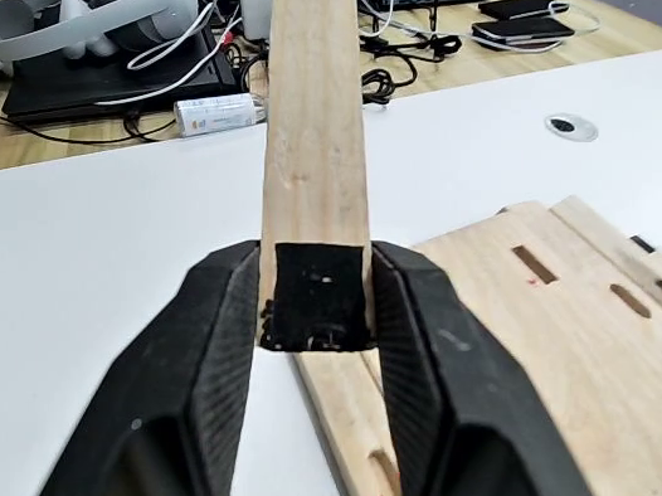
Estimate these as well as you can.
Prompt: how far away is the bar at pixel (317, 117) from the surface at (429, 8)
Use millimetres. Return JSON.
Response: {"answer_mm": 807}

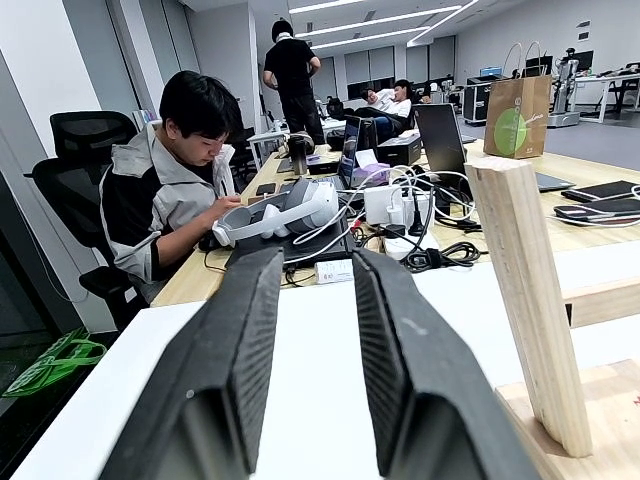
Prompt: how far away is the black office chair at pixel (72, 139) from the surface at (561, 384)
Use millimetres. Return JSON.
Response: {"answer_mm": 1408}

